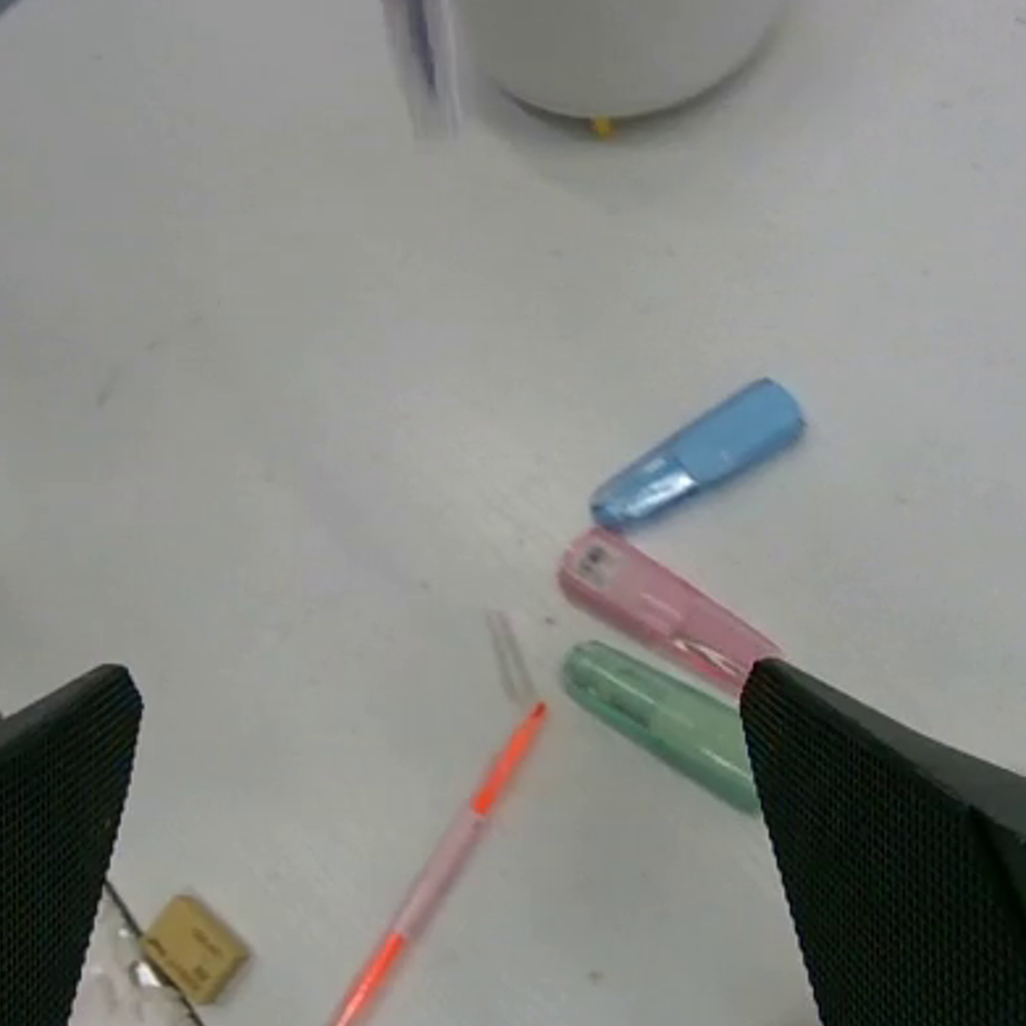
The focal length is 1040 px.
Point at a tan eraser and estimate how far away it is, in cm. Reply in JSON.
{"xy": [192, 945], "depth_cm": 35.9}
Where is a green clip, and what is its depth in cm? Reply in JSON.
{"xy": [667, 712], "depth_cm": 35.0}
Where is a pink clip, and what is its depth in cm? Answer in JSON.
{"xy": [667, 607], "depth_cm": 36.3}
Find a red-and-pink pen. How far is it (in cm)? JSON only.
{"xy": [442, 880], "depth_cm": 35.8}
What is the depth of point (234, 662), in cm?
40.6
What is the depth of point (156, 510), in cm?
44.0
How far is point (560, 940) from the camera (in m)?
0.344
